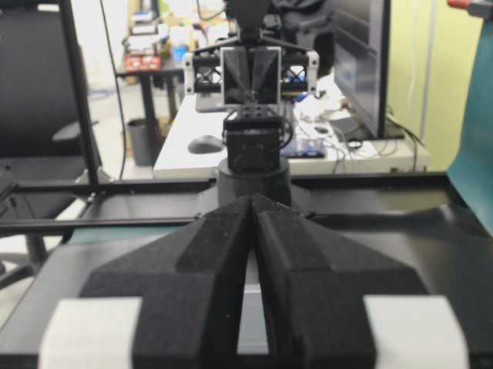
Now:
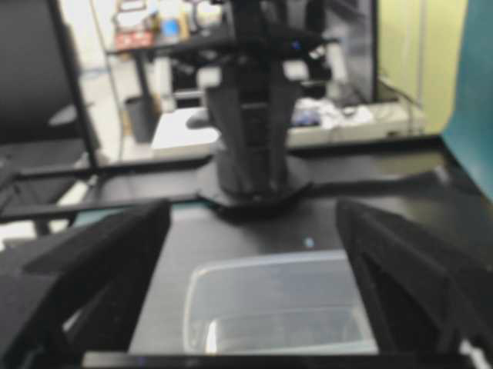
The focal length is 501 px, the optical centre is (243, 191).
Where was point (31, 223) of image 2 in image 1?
[24, 238]
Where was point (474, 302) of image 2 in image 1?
on the gripper
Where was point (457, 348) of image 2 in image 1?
on the gripper
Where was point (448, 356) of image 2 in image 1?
on the gripper
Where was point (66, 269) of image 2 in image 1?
on the gripper
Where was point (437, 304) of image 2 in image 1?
on the gripper
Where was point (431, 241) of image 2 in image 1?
on the gripper
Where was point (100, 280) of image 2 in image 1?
on the gripper
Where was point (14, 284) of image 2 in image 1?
on the gripper
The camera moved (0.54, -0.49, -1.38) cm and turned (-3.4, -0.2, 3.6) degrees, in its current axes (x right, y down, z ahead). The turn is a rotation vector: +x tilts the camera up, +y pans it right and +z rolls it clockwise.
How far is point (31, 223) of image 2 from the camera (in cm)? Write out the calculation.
Match in image 1: (24, 238)
Lens distortion: small
With the camera's turn undone = (24, 238) rotated by (3.4, 0.2, -3.6) degrees = (30, 222)
Disparity in x = 30 − 31 = -1 px, too small to triangulate
Depth by eye ≈ 87.5 cm
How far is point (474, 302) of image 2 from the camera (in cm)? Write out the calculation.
Match in image 1: it moves with the camera, so can't triangulate
Depth by eye ≈ 7.8 cm
